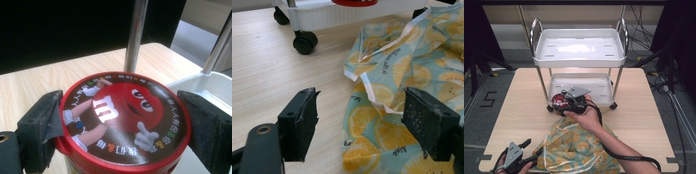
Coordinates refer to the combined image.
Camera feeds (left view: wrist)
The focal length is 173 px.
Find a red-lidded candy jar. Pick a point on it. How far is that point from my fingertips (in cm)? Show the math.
Where the fingertips would meet: at (116, 98), depth ~ 11.2 cm
Red-lidded candy jar: at (125, 113), depth ~ 8.2 cm
Forward = object depth - fingertip depth = 8.2 - 11.2 = -3.0 cm
Right of the fingertips ~ 0.2 cm
Down from the fingertips ~ 0.5 cm
Total distance = sqrt(forward**2 + right**2 + down**2) = sqrt((-3.0)**2 + 0.2**2 + 0.5**2) = 3.0 cm
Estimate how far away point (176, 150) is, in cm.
7.0
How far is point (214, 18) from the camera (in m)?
1.172
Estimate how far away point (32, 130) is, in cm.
6.4
